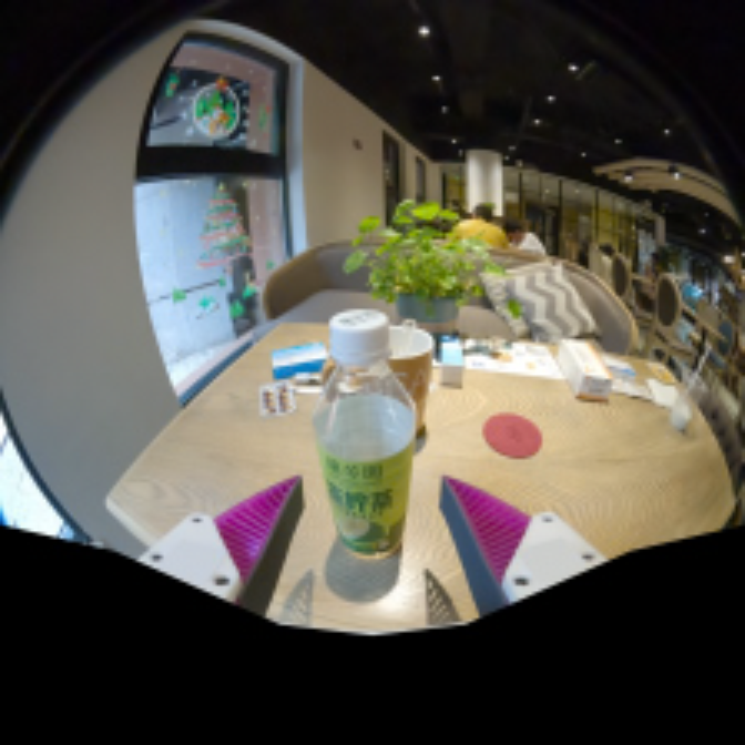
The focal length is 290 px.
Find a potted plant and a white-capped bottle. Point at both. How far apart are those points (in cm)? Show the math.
Potted plant: pixel (424, 261), depth ≈ 49.1 cm
White-capped bottle: pixel (367, 440), depth ≈ 15.2 cm
Difference across the image ≈ 25.2 cm
Depth difference = 49.1 - 15.2 = 33.9 cm
Distance = √(difference across the image² + depth difference²) = √(25.2² + 33.9²) = 42.2 cm
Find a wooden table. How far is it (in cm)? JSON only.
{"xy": [201, 467], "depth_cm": 31.6}
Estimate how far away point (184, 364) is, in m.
1.071
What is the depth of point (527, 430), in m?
0.369
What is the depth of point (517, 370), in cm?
51.5
